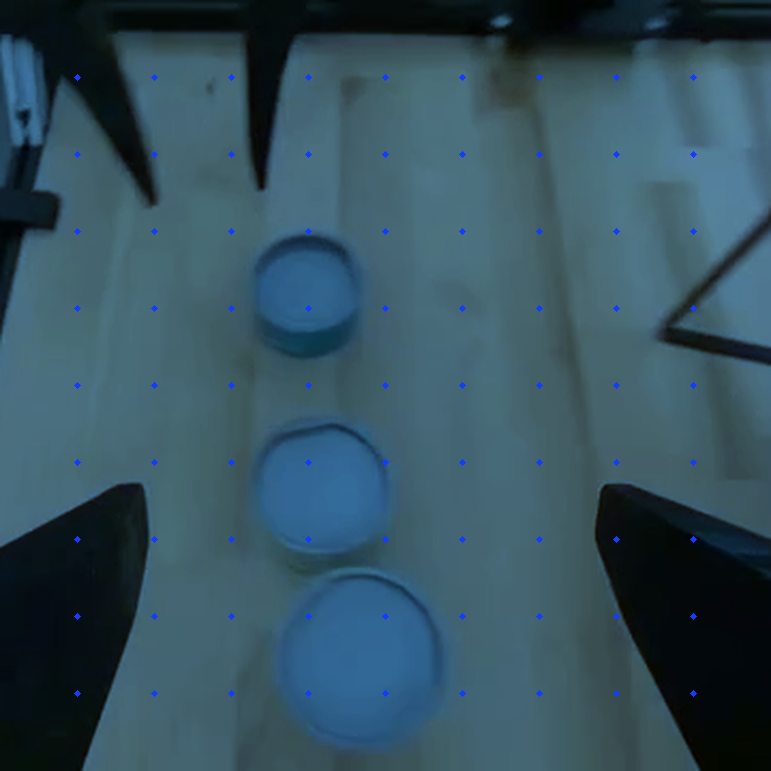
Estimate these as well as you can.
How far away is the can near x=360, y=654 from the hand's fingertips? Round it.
Around 17 cm.

